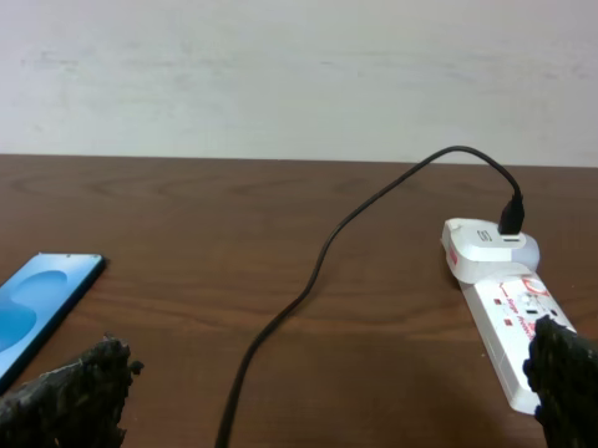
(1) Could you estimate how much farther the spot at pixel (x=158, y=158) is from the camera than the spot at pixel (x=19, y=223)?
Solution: 15.8 centimetres
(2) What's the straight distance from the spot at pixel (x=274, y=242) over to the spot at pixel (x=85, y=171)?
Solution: 33.7 centimetres
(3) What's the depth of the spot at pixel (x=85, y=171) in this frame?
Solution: 58.9 centimetres
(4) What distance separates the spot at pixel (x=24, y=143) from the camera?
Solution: 65.0 centimetres
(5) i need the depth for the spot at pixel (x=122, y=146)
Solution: 63.5 centimetres
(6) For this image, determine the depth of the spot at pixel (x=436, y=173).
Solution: 57.0 centimetres
